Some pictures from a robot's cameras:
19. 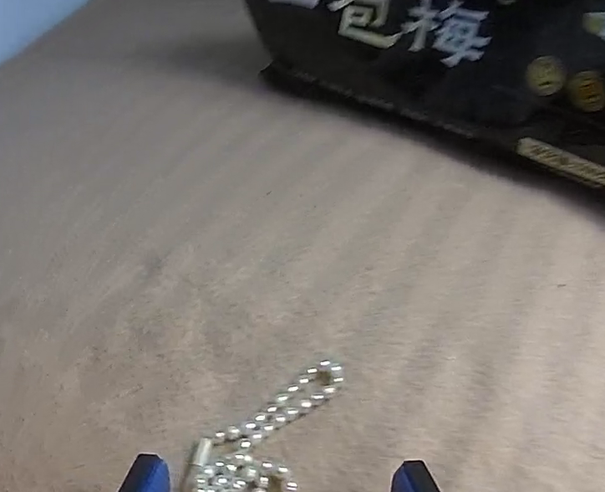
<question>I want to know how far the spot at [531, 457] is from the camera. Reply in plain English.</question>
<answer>The distance from the camera to the spot at [531, 457] is 5.1 inches.</answer>
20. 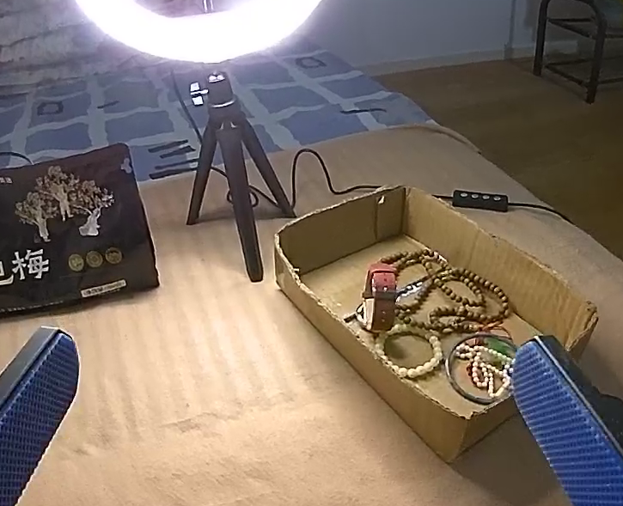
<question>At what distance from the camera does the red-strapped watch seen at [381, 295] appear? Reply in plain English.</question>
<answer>The camera depth at the red-strapped watch seen at [381, 295] is 17.0 inches.</answer>
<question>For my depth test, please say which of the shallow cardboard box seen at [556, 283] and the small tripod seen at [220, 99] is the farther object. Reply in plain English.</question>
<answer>Between the shallow cardboard box seen at [556, 283] and the small tripod seen at [220, 99], the greater distance from the camera belongs to the small tripod.</answer>
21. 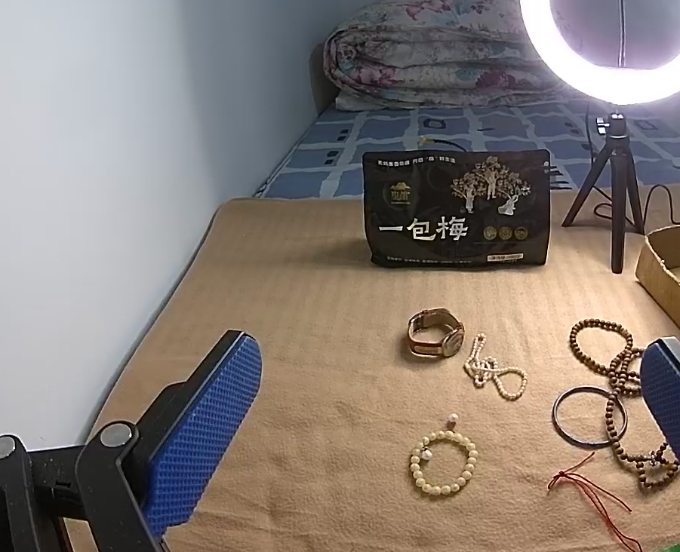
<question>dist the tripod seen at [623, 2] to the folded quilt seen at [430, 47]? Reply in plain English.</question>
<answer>The real-world distance between the tripod seen at [623, 2] and the folded quilt seen at [430, 47] is approximately 32.7 inches.</answer>
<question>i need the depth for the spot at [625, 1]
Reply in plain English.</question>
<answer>Measured from the camera, the spot at [625, 1] is 15.4 inches away.</answer>
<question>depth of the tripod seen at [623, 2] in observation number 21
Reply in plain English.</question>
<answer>Along the camera's viewing axis, the tripod seen at [623, 2] in observation number 21 is 15.4 inches out.</answer>
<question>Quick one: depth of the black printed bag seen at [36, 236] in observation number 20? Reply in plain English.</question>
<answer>By my estimate, the black printed bag seen at [36, 236] in observation number 20 is 18.3 inches from the camera.</answer>
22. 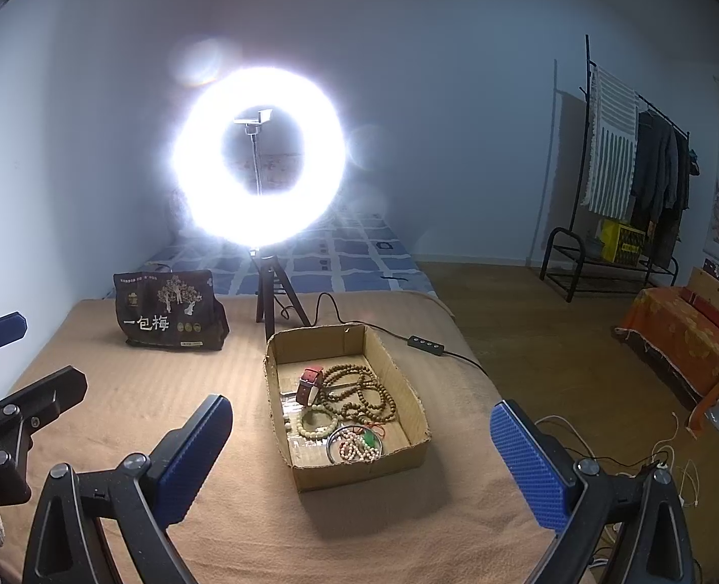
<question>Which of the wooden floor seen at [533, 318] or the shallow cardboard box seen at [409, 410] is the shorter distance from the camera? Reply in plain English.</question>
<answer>Of the shallow cardboard box seen at [409, 410] and the wooden floor seen at [533, 318], the one nearer the lens is the shallow cardboard box.</answer>
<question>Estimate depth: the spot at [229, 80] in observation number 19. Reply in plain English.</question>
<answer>The estimated depth of the spot at [229, 80] in observation number 19 from the camera is 11.6 inches.</answer>
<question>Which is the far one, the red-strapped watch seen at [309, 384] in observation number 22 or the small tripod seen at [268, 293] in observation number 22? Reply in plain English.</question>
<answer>Of the red-strapped watch seen at [309, 384] in observation number 22 and the small tripod seen at [268, 293] in observation number 22, the one sitting further away is the small tripod.</answer>
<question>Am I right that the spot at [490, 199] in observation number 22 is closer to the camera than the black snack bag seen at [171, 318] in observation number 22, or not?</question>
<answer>no</answer>
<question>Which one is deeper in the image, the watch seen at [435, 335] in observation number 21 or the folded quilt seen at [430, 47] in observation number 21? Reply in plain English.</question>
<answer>Of the two, the folded quilt seen at [430, 47] in observation number 21 and the watch seen at [435, 335] in observation number 21, the farther is the folded quilt.</answer>
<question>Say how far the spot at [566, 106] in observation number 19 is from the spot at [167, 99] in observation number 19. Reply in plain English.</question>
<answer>distance from the spot at [566, 106] in observation number 19 to the spot at [167, 99] in observation number 19 is roughly 8.3 inches</answer>
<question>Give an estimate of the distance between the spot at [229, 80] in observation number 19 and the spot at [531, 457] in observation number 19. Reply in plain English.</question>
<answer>A string stretched from the spot at [229, 80] in observation number 19 to the spot at [531, 457] in observation number 19 would measure 10.0 inches.</answer>
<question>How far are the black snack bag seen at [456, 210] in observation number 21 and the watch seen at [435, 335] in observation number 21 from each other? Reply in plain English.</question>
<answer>The segment joining the black snack bag seen at [456, 210] in observation number 21 and the watch seen at [435, 335] in observation number 21 has a length of 6.6 inches.</answer>
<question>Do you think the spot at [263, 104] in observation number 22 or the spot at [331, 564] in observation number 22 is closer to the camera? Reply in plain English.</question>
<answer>Comparing the spot at [263, 104] in observation number 22 with the spot at [331, 564] in observation number 22, the nearer to the camera is the spot at [331, 564] in observation number 22.</answer>
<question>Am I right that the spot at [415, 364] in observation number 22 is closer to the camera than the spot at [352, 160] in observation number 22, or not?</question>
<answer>yes</answer>
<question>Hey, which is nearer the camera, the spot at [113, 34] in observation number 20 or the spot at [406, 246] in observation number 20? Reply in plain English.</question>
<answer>Depth-wise, of the spot at [113, 34] in observation number 20 and the spot at [406, 246] in observation number 20, the nearer is the spot at [113, 34] in observation number 20.</answer>
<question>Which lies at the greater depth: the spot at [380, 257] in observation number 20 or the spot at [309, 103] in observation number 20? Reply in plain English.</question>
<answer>Of the pair the spot at [380, 257] in observation number 20 and the spot at [309, 103] in observation number 20, the one farther out is the spot at [309, 103] in observation number 20.</answer>
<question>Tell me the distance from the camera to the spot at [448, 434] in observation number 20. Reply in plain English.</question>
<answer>Along the camera's viewing axis, the spot at [448, 434] in observation number 20 is 13.5 inches out.</answer>
